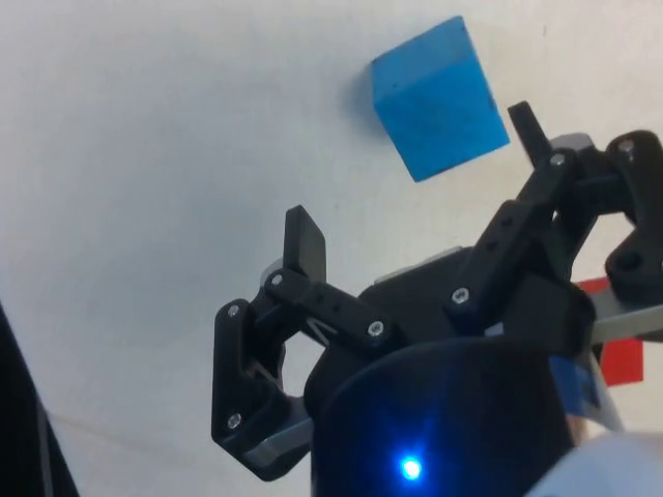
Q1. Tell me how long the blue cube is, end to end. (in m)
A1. 0.069m

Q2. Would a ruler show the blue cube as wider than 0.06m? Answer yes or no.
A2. no

